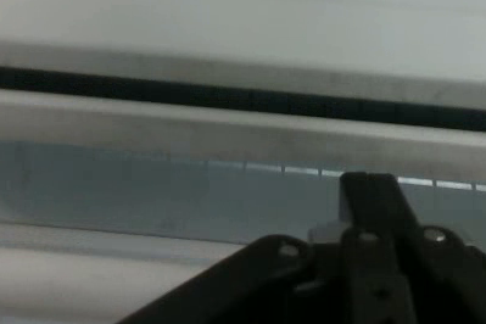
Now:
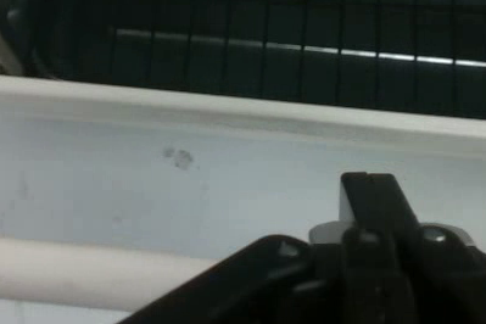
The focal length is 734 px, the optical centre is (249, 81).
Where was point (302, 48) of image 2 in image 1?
[282, 165]
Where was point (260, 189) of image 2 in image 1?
hidden
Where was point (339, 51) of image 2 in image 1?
[319, 169]
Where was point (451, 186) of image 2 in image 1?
hidden
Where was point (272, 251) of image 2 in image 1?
on the gripper
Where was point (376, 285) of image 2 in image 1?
on the gripper
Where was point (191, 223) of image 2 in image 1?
out of view
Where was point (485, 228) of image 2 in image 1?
out of view
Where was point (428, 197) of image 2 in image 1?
hidden
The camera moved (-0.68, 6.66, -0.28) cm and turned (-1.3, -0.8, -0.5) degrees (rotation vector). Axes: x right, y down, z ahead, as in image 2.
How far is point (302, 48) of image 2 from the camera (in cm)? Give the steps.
Match in image 1: (282, 165)
Lens distortion: small
Corrected for the turn = (282, 165) rotated by (1.3, 0.8, 0.5) degrees = (292, 149)
Shift in y = 149 - 48 = 101 px
Pixels from centre = 149 - 81 = 68 px
Depth = (focal length × move down - pixels from centre × move ahead) / shift = (734 × 6.66 - 68 × (-0.28)) / 101 = (4888.44 - (-19.04)) / 101 = 4907.48 / 101 = 48.6 cm
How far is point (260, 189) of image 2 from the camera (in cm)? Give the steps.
Match in image 1: hidden, so can't triangulate
Estimated depth ≈ 48.4 cm
